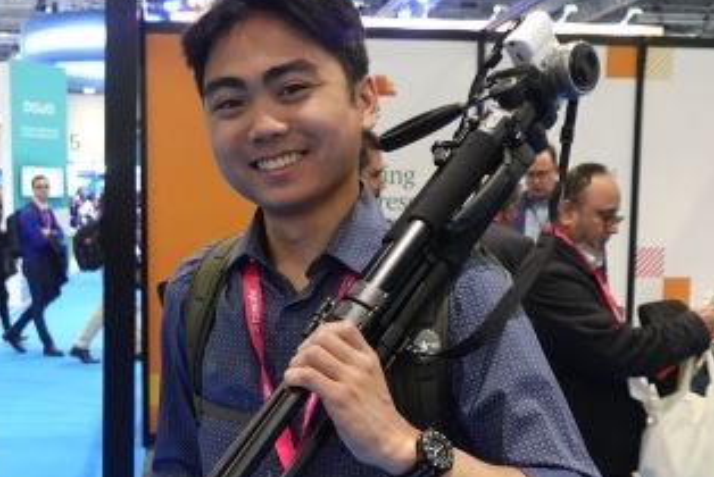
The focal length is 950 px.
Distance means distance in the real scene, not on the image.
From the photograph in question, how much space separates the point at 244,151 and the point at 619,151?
511cm

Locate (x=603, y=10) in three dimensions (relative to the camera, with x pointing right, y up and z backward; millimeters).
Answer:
(4037, 3726, -16290)

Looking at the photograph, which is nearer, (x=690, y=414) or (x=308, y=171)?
(x=308, y=171)

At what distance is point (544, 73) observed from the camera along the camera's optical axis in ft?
3.03

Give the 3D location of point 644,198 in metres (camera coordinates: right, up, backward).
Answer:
(1.72, 0.23, -5.85)

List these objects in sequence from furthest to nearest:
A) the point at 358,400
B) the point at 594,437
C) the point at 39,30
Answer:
the point at 39,30 > the point at 594,437 > the point at 358,400

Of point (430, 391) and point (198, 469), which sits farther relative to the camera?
point (198, 469)

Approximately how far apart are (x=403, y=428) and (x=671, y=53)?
5.44 meters

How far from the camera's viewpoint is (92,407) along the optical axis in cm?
656

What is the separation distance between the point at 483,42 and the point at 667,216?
1633mm

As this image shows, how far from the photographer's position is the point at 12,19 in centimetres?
2026

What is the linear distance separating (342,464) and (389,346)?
0.20m

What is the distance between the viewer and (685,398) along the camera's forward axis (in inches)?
103

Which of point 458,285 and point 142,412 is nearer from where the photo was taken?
point 458,285

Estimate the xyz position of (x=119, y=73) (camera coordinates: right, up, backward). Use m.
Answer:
(-0.67, 0.46, -2.68)

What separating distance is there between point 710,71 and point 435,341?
549cm

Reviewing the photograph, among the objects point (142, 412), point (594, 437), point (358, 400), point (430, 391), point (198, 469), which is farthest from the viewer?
point (142, 412)

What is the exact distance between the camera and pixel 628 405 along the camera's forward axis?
251 centimetres

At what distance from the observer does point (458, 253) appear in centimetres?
87

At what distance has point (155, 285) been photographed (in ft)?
17.6

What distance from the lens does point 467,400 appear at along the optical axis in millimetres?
956

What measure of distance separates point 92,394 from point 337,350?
660cm

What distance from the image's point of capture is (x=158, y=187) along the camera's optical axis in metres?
5.22
